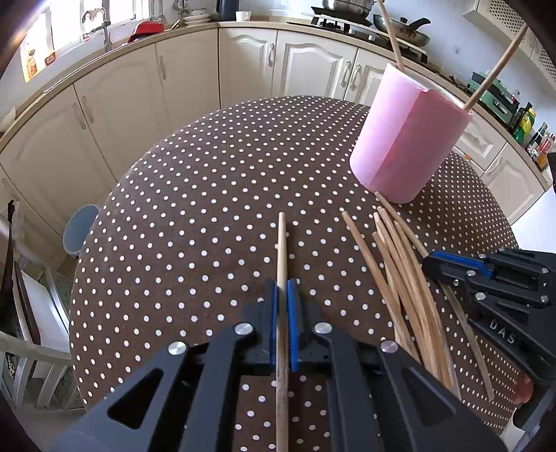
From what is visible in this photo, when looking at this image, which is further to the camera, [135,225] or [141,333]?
[135,225]

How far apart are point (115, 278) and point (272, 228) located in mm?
128

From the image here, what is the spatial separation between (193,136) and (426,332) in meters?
0.273

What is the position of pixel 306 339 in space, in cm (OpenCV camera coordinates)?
(1.1, 4.2, 7.5)

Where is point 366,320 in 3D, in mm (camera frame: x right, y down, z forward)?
(60, 61, 128)

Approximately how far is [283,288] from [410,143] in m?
0.139

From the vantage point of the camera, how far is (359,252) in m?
0.153

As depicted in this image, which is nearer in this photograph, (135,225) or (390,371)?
(390,371)

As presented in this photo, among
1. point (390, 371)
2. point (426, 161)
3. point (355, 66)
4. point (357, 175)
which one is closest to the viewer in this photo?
point (390, 371)

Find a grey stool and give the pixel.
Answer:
(80,226)

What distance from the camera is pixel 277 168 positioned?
0.615 feet

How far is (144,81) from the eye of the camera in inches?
23.59

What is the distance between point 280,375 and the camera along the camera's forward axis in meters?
0.093

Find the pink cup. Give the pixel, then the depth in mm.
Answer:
[410,138], 127 mm

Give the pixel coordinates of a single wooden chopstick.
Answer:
(281, 239)

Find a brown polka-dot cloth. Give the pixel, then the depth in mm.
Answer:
(208,173), 176 mm

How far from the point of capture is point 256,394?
98 mm

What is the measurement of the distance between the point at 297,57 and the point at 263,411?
1117mm

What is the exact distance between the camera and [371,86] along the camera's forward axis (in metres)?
0.711

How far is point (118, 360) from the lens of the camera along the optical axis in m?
0.093

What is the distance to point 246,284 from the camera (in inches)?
5.25
